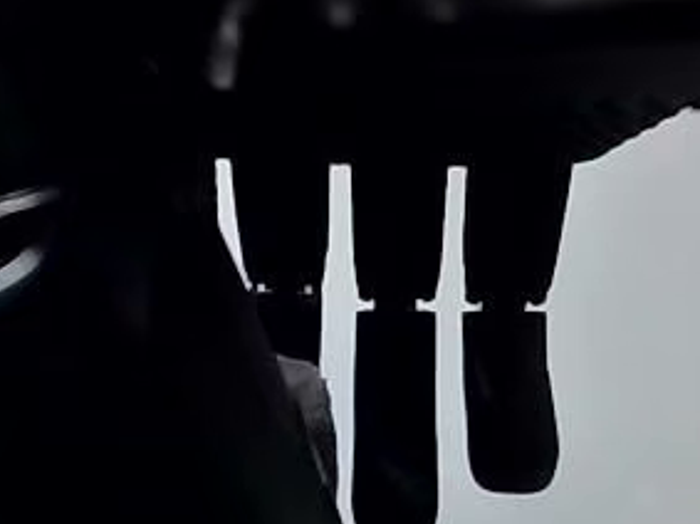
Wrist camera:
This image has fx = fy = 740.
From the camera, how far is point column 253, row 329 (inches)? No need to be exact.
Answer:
3 inches
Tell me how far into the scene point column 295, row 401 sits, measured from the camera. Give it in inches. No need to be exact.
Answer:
3 inches
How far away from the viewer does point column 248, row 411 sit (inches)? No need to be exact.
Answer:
3 inches
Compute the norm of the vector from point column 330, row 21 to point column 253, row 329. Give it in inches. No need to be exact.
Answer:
1 inch
